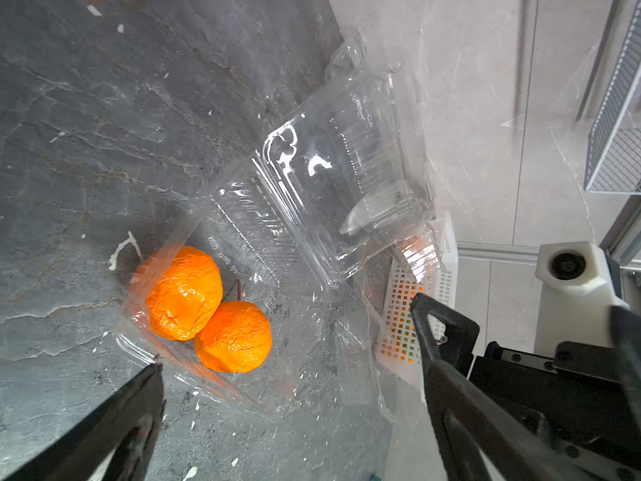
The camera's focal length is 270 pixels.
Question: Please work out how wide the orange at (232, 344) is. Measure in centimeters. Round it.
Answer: 5 centimeters

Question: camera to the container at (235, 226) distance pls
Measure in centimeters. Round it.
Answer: 25 centimeters from the camera.

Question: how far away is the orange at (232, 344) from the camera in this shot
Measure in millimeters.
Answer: The depth is 187 millimeters.

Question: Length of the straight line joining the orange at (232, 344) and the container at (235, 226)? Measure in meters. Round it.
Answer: Roughly 0.10 meters.

